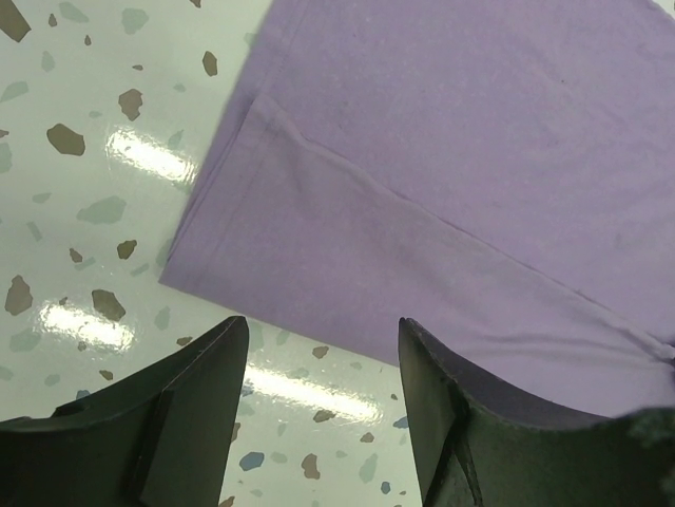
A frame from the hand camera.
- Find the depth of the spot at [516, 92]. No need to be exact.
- 0.31 m
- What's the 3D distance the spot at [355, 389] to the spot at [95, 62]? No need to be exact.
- 0.25 m
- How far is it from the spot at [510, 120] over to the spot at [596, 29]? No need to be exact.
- 0.12 m
